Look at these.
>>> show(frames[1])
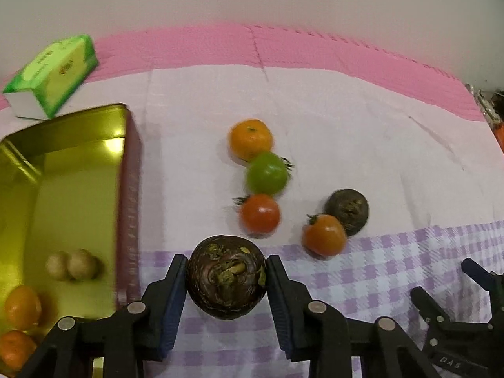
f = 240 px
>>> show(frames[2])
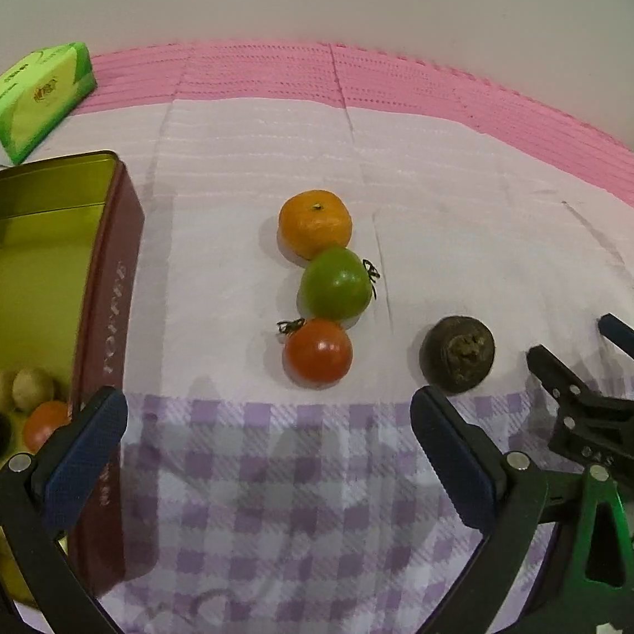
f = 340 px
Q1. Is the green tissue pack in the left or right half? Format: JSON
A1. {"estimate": "left"}

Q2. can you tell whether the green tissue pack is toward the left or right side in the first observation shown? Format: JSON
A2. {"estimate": "left"}

